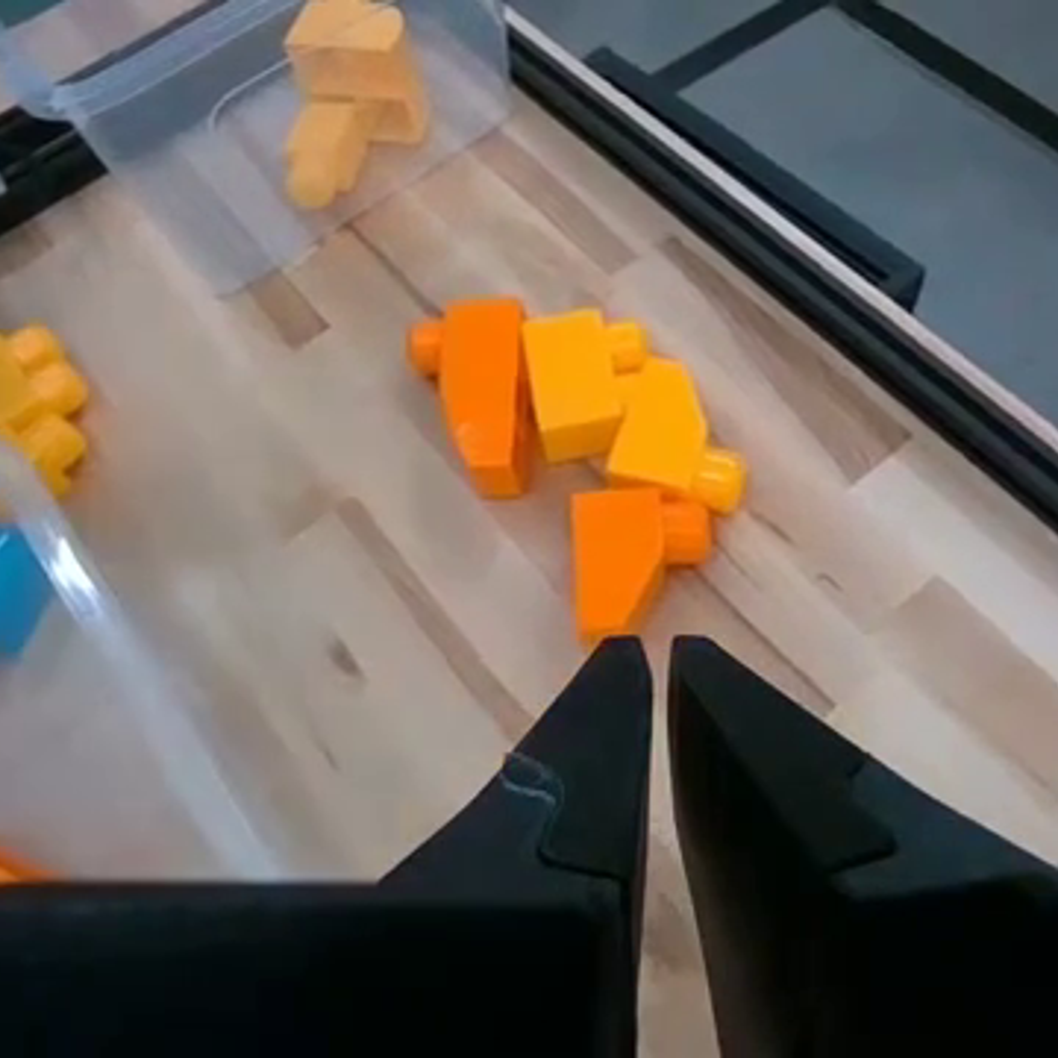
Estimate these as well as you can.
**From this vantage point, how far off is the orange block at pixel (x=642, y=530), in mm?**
402 mm

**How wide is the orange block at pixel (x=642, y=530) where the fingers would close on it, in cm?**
5.4 cm

